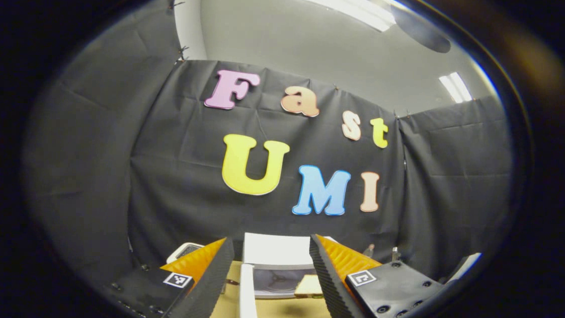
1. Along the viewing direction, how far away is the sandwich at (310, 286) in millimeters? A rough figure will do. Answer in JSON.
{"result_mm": 453}
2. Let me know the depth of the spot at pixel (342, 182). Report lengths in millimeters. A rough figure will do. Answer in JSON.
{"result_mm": 948}
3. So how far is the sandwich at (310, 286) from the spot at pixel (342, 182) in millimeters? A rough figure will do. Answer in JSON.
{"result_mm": 694}
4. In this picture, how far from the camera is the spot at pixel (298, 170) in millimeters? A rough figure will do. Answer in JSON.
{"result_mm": 892}
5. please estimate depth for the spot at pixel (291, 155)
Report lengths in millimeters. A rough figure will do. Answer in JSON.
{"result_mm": 900}
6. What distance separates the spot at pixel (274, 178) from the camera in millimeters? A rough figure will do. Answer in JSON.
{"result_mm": 833}
